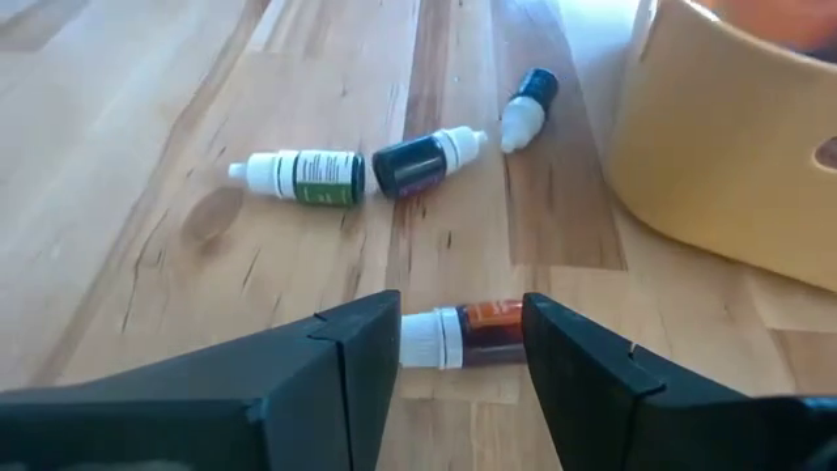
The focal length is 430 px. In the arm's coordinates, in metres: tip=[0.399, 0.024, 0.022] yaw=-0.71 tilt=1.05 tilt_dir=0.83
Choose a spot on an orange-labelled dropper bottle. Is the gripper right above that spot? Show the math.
Orange-labelled dropper bottle: pixel (461, 331)
Spot straight below the gripper: (461, 335)
Error right in the image ≈ 0.000 m
Error up in the image ≈ 0.001 m
Image right, in the arm's axes = (cos(yaw), sin(yaw)) = (cos(-0.71), sin(-0.71)) = (0.758, -0.652)
Image up, in the arm's axes = (-sin(yaw), cos(yaw)) = (0.652, 0.758)
Move = error right · image right + error up · image up = 0.000 · (0.758, -0.652) + 0.001 · (0.652, 0.758) = (0.001, 0.001) m
New position = tip + move = (0.399, 0.024) + (0.001, 0.001) = (0.400, 0.025) m
Length of the move = √(0.001² + 0.001²) = 0.001 m
Lined up (within 0.02 m)? 0.001 < 0.02, so yes
